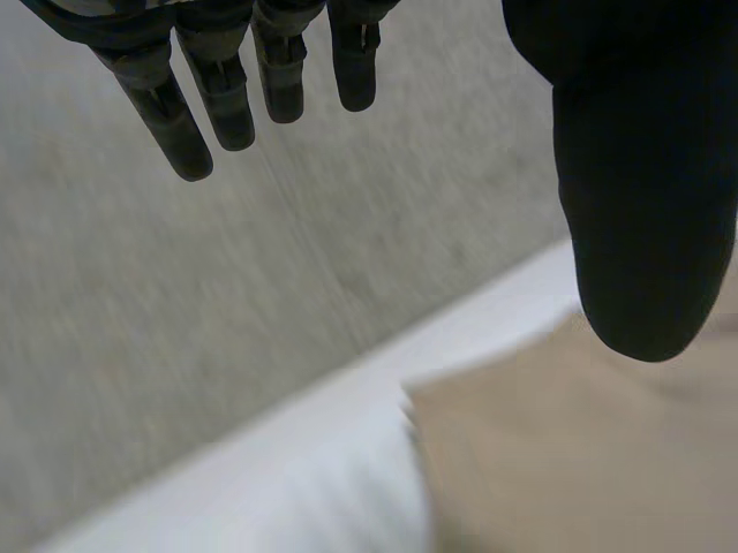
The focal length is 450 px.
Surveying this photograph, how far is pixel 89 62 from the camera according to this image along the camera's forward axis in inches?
21.63

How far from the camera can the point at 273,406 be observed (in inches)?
24.70

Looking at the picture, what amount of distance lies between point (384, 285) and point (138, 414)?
0.37 metres

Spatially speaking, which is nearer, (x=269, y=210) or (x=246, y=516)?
(x=246, y=516)

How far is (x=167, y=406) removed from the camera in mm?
579

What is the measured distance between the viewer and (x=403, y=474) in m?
0.39

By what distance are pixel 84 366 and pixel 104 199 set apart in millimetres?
206

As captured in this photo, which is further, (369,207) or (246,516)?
(369,207)

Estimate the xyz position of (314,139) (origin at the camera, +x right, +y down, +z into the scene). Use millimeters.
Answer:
(-81, -203, 654)

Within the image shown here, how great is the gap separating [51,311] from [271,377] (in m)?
0.28

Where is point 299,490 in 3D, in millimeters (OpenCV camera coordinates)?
(-67, 198, 425)

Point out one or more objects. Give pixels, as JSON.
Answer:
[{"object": "flat tan cloth shorts", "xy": [578, 460]}]

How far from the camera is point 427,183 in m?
0.72

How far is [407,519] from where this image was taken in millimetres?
334

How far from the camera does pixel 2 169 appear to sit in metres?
0.52

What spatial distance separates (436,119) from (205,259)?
0.42 m

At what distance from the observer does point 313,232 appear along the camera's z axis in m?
0.65

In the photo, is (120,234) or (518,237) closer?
(120,234)
